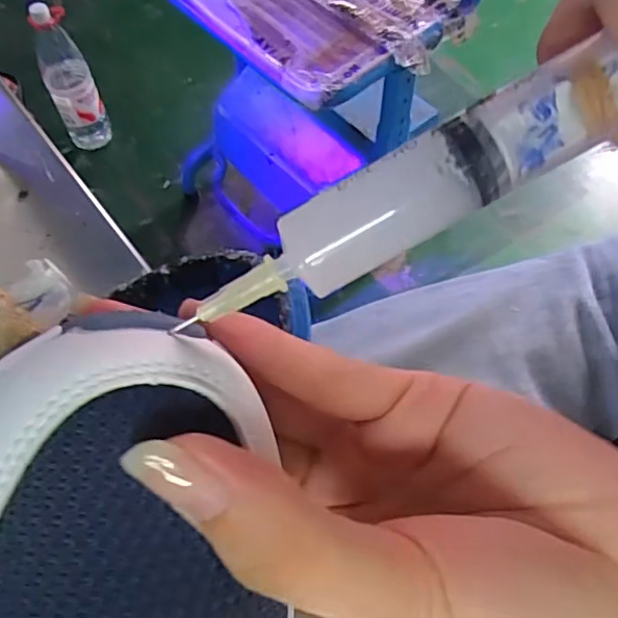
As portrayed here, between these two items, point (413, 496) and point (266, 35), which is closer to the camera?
point (413, 496)

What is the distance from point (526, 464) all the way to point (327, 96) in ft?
2.196

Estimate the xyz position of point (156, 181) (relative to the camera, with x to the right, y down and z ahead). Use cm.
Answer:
(-33.4, -27.9, 128.0)

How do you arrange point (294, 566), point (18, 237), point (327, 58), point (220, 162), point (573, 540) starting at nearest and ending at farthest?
point (294, 566) → point (573, 540) → point (18, 237) → point (327, 58) → point (220, 162)

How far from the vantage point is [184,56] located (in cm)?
146.3

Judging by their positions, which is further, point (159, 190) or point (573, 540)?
point (159, 190)

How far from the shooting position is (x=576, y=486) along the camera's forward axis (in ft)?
0.431

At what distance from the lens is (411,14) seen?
31.38 inches

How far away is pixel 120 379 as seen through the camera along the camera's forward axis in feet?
0.339

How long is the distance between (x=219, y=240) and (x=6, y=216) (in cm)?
94.0

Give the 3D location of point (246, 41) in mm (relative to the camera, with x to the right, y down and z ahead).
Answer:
(-82, -346, 766)

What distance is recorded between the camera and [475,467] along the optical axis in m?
0.142

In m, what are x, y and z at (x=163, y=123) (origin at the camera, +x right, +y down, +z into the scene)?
(-0.341, -0.435, 1.377)

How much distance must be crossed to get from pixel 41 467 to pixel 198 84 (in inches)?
57.35

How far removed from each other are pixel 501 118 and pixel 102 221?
0.757 feet

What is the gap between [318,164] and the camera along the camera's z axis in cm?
99.8

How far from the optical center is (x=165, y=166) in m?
1.320

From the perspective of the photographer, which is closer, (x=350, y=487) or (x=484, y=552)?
(x=484, y=552)

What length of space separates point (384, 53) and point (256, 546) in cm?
76.6

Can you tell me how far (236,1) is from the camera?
2.620ft

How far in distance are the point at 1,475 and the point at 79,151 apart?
1.340m

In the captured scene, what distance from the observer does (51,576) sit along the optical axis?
96 millimetres

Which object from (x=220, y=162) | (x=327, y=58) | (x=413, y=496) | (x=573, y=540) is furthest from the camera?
(x=220, y=162)
